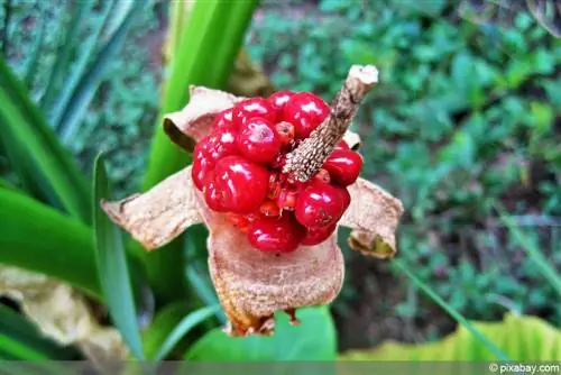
Query: Please tell me the depth of the dry papery bract near (230, 246) as seen from the camera. Give it in inches. Use a full sentence.
Result: Looking through the camera, the dry papery bract near (230, 246) is about 6.5 in away.
Query: Tell me if the red berry cluster would slide into a 2 in opening without touching the sides. Reply YES or NO.
Result: YES.
Query: What's the grasp width for the dry papery bract near (230, 246)? Give it in inches. Use a full sentence.
Result: Width-wise, the dry papery bract near (230, 246) comes in at 1.8 in.
Query: The green grass blade near (113, 267) or the glossy red fruit near (240, 184), which one's closer? Use a full sentence.
Result: Of the glossy red fruit near (240, 184) and the green grass blade near (113, 267), the lower depth value goes to the glossy red fruit.
Query: At what distance from the camera does the red berry cluster appear? Give it in inches. Use a full sentence.
Result: The red berry cluster appears at a camera distance of 6.1 in.
